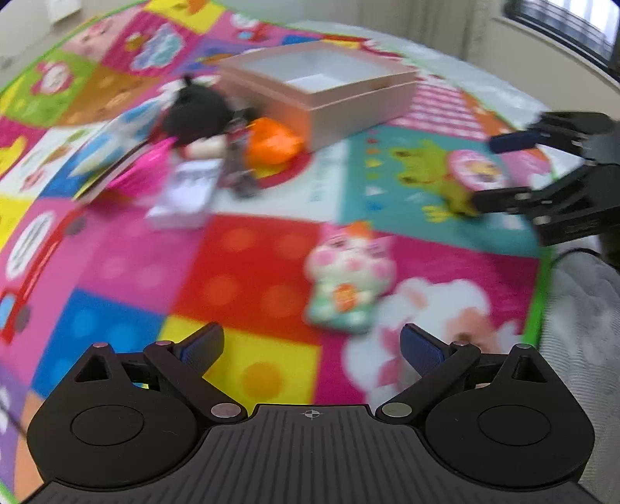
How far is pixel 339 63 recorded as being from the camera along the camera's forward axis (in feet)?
1.314

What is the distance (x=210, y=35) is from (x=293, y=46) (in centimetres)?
37.0

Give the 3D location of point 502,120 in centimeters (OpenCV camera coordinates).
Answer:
(32.5, -23.1, 37.4)

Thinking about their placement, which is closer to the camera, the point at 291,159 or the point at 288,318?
the point at 288,318

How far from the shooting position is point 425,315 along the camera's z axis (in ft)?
0.581

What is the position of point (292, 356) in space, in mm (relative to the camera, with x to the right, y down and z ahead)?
(-10, 58, 160)

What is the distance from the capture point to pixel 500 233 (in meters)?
0.223

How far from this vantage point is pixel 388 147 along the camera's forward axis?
0.297 metres

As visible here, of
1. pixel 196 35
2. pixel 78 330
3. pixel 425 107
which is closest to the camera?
pixel 78 330

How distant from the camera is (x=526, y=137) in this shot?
18.3 cm

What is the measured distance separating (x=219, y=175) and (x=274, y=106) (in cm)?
10.7

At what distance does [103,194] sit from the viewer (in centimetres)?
24.0

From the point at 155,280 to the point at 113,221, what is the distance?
3.68 inches

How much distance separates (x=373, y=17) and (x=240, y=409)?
6.032ft

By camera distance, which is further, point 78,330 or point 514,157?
point 514,157

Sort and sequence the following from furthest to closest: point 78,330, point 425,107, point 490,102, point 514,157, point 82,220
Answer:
point 490,102 > point 425,107 > point 514,157 > point 82,220 > point 78,330

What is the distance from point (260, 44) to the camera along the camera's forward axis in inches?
22.91

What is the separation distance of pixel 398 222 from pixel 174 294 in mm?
177

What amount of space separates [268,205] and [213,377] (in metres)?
0.142

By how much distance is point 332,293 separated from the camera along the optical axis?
153 mm

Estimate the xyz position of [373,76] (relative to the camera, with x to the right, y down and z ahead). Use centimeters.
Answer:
(9.4, -27.1, 36.9)

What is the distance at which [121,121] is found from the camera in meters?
0.250

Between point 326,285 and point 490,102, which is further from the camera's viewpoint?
point 490,102
